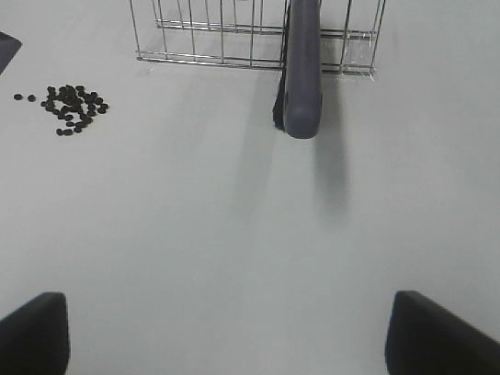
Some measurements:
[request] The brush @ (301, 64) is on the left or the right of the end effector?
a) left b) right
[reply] b)
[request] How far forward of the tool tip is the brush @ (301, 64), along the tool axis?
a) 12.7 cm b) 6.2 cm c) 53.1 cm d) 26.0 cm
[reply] d)
